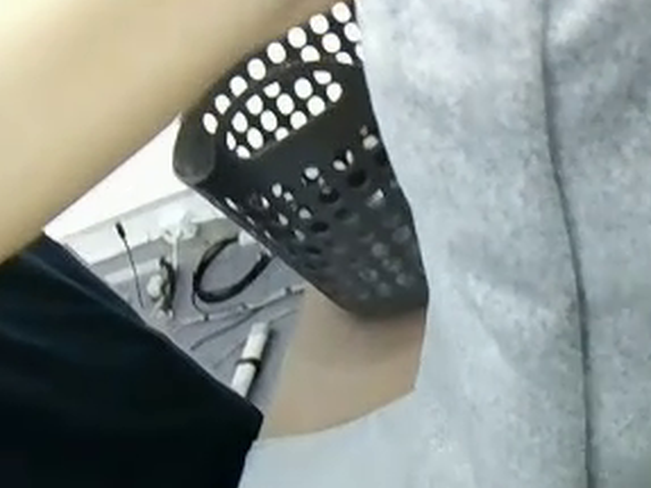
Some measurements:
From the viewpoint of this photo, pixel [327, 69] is 69.5cm away.
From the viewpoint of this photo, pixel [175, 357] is 69.8cm away.
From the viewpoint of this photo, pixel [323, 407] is 63.0cm away.
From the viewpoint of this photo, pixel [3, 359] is 55.4cm away.
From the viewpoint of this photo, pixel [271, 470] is 61.5cm away.
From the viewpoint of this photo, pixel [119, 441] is 60.9cm away.
